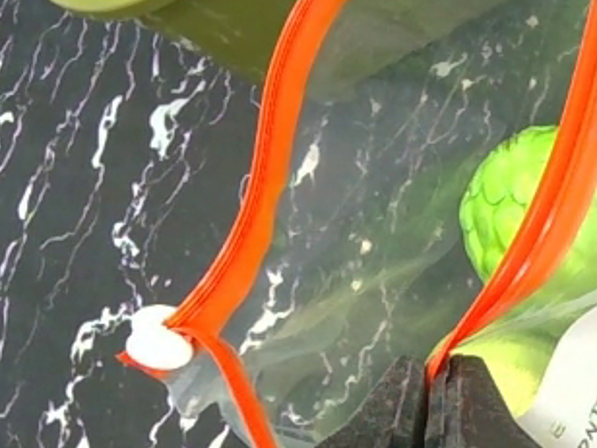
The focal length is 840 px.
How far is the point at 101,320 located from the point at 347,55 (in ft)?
1.298

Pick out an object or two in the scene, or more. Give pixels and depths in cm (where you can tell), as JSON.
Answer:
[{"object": "clear crinkly plastic zip-top bag", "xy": [510, 16]}, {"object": "thin red-orange zipper", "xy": [588, 130], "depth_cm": 13.8}]

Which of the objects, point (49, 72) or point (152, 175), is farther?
point (49, 72)

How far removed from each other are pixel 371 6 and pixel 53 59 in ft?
1.652

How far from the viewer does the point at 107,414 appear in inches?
21.85

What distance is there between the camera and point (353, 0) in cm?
21.5

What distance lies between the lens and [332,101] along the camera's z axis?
229mm

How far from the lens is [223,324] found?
219 mm

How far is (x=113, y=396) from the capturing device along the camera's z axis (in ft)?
1.824

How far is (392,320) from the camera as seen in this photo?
228 mm

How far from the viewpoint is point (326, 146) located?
0.232 metres

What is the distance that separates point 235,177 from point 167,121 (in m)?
0.077

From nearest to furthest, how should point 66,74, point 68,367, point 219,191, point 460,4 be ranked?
point 460,4 → point 219,191 → point 68,367 → point 66,74

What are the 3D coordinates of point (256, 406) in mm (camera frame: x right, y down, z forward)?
(-9, 45, 210)

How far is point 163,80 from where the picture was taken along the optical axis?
60.3 cm

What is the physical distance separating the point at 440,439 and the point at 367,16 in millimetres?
136

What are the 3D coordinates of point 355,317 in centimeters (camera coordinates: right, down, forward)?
(1.6, 2.5, 23.0)

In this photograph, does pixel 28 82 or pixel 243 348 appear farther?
pixel 28 82
